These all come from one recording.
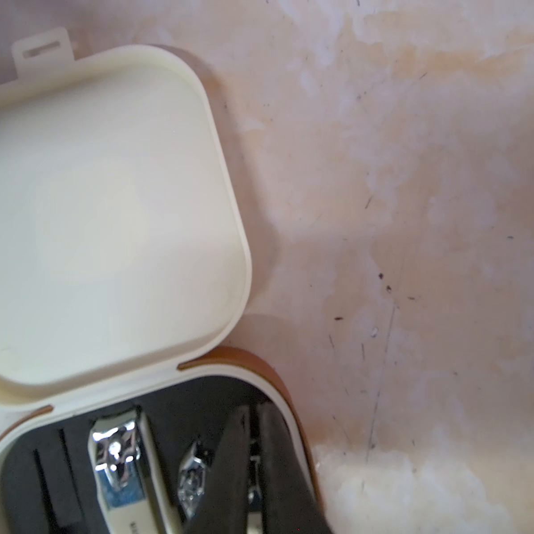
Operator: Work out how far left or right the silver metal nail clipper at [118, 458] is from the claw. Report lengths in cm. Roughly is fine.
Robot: 5 to the left
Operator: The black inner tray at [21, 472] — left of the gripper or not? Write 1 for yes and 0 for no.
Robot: 1
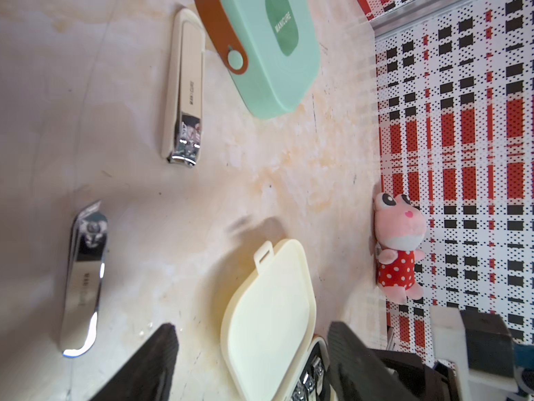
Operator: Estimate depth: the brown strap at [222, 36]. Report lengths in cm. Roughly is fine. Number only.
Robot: 15
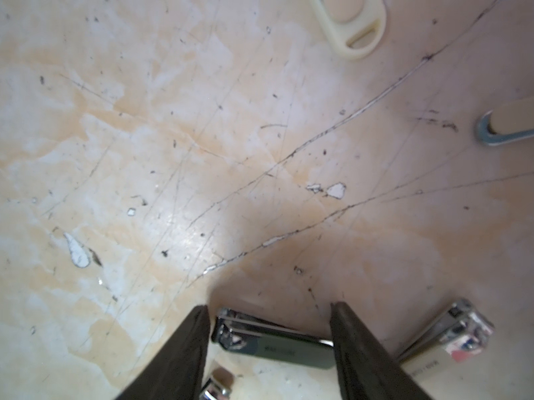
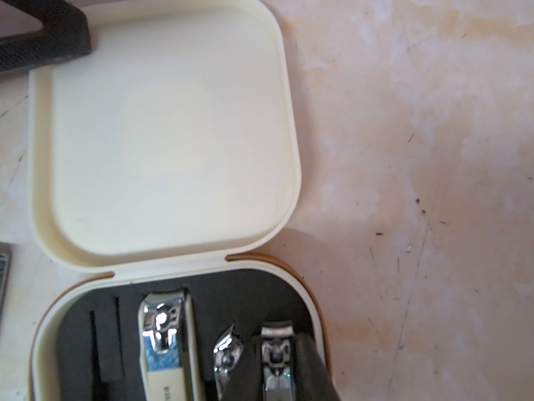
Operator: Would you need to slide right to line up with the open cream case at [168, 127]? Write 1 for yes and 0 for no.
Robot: 0
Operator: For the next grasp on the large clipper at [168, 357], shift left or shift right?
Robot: left
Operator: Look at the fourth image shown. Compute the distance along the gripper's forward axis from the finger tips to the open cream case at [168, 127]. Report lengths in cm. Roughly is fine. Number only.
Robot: 5
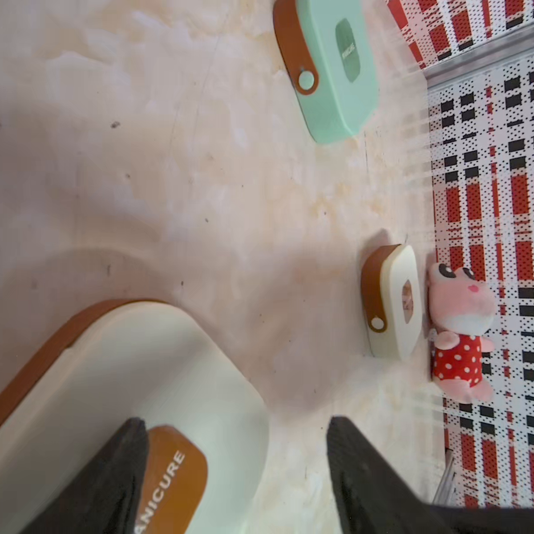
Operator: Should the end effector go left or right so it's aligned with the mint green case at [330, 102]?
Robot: right
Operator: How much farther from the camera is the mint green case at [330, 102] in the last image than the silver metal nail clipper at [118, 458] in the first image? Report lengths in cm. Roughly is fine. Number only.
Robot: 11
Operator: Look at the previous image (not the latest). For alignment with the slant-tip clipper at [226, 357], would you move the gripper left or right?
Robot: left
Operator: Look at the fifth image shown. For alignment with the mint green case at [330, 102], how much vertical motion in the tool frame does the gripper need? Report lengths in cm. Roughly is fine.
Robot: 9 up
